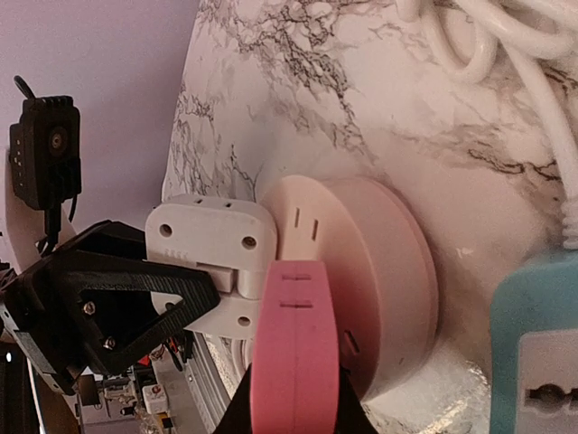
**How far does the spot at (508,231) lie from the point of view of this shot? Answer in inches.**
Its depth is about 3.1 inches.

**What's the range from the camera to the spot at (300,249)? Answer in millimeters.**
I'd say 116 millimeters.

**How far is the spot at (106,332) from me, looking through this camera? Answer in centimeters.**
12.7 centimeters.

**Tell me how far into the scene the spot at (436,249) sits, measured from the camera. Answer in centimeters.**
Around 10.3 centimeters.

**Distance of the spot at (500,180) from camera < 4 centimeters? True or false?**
False

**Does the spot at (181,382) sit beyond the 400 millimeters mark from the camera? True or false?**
True

